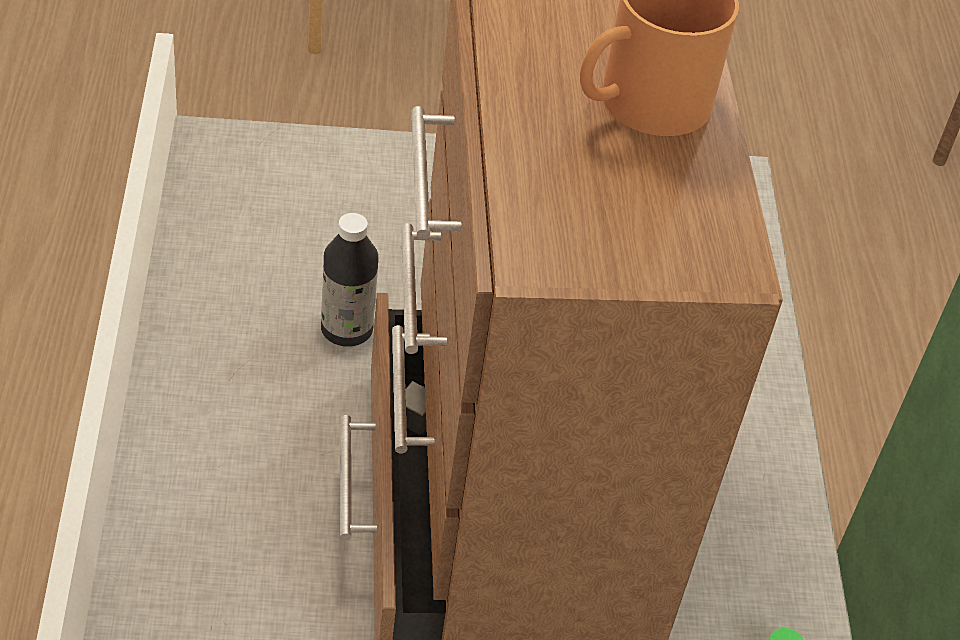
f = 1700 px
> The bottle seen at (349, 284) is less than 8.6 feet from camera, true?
yes
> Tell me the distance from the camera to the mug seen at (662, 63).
4.2 feet
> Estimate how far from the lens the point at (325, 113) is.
11.4 feet
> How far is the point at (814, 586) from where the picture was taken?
5.7 feet
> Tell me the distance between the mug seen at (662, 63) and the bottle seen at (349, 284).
2.1 feet
